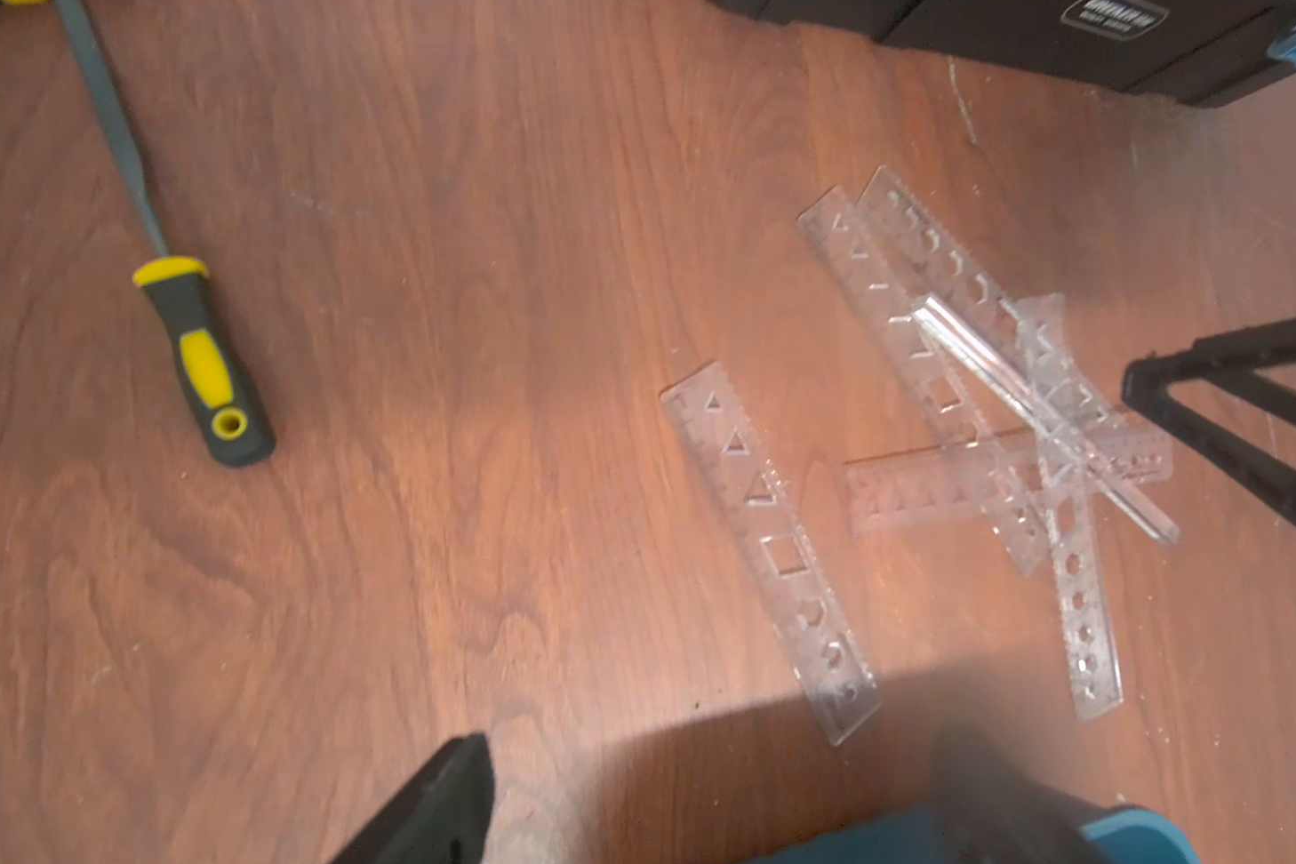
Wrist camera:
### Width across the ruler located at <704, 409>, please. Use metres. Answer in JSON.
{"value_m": 0.030}

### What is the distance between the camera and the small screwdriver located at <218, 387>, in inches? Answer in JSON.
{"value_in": 7.0}

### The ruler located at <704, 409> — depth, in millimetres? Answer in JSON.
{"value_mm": 252}

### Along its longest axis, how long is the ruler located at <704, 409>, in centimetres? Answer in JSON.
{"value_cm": 16.2}

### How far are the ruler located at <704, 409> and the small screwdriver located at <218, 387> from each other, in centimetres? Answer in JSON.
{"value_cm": 16.1}

